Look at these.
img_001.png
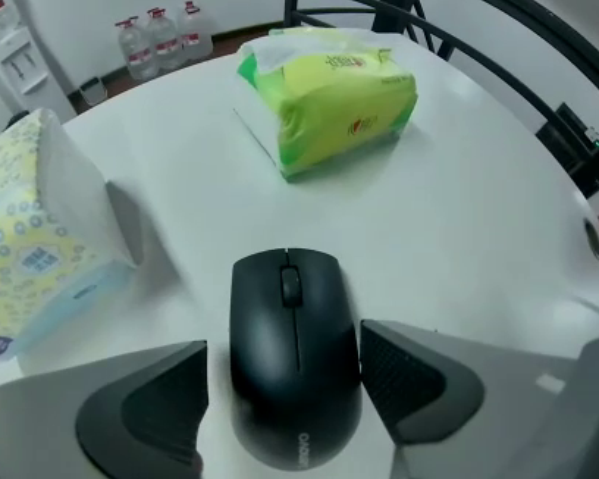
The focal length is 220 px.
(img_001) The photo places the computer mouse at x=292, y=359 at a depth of 4 inches.
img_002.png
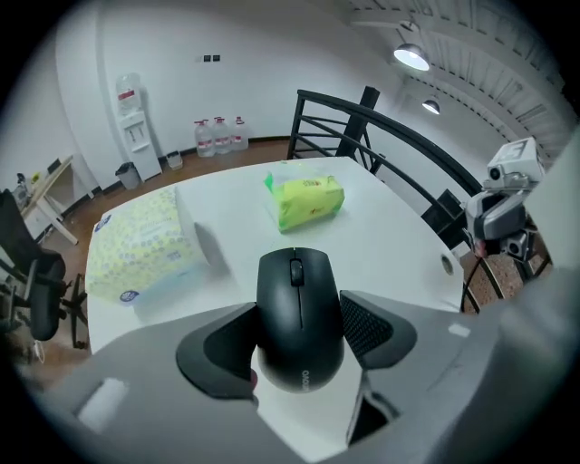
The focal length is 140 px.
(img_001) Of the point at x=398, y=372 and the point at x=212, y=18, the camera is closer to the point at x=398, y=372.
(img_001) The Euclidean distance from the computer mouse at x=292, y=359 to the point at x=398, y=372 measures 2 inches.
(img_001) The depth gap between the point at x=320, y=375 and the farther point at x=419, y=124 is 5 inches.
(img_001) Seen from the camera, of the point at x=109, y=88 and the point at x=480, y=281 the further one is the point at x=109, y=88.
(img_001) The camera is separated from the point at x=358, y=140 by 6 inches.
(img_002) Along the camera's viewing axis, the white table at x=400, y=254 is 10 inches out.
